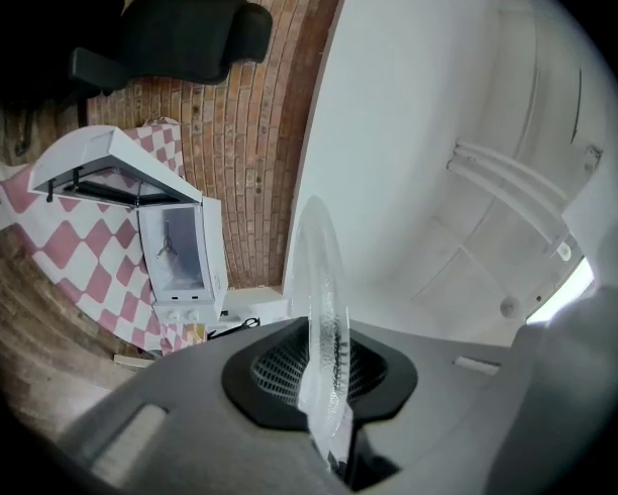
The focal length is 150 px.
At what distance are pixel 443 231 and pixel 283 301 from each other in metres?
2.03

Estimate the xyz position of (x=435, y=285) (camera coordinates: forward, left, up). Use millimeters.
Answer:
(1588, -1624, -494)

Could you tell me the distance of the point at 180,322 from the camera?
438mm

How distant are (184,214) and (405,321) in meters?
2.45

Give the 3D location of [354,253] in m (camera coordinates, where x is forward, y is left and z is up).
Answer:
(1.483, -0.459, -0.056)

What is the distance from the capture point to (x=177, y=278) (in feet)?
1.70

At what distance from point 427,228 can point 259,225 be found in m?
1.95

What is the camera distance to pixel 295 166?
2.971ft

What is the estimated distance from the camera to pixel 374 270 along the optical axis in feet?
6.10

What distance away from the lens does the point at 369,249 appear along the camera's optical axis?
4.980 ft

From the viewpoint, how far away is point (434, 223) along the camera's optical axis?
153.4cm

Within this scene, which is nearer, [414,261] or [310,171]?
[310,171]

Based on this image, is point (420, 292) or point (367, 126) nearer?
point (367, 126)

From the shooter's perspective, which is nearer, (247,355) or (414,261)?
(247,355)

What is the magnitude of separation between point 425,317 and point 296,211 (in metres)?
2.24

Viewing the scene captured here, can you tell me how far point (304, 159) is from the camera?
78.0cm

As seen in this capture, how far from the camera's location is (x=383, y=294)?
6.547 ft

